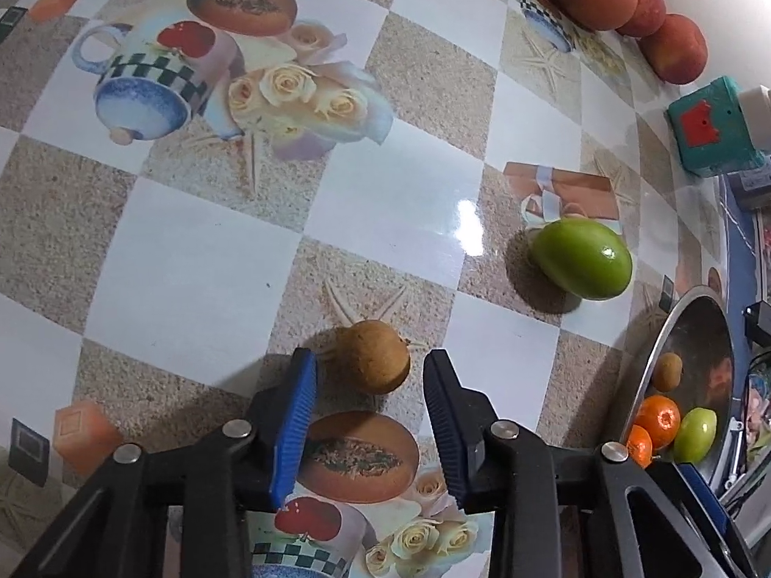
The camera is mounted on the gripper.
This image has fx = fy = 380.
1. If this image were shown on a transparent display and viewed from its back, is the small brown fruit at 375,357 to the left or right of the green fruit at 578,252?
Right.
2. Measuring how far the small brown fruit at 375,357 is from the green fruit at 578,252, with the tape's end hooked on the small brown fruit at 375,357, which way does the tape run across the photo: right or left?
Right.
